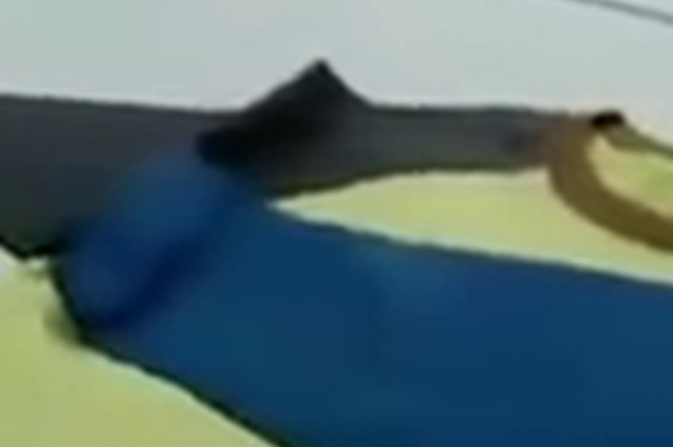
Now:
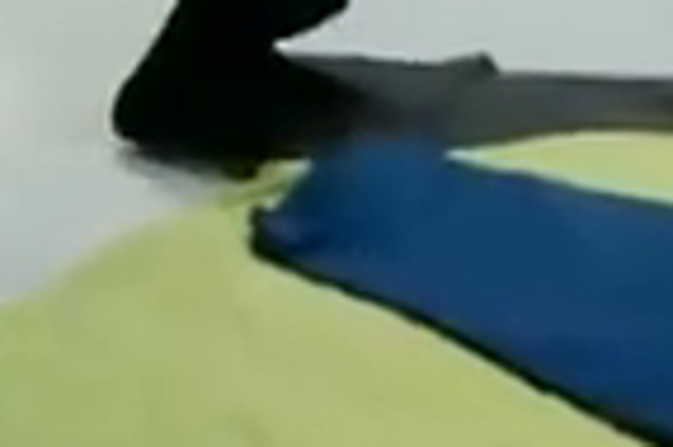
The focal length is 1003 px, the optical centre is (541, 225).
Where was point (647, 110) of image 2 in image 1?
[476, 146]
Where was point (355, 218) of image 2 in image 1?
[158, 284]
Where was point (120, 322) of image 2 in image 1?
out of view
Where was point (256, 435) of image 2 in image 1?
out of view
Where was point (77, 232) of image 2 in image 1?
out of view
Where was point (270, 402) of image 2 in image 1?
out of view
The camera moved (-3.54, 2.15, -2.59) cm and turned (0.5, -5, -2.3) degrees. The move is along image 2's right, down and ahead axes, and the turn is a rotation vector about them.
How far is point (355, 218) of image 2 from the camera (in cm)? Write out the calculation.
In image 1: (158, 284)
Lens distortion: too large to triangulate
Estimated depth ≈ 36.6 cm
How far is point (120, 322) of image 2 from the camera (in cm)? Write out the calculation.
In image 1: out of view, so can't triangulate
Estimated depth ≈ 32.7 cm
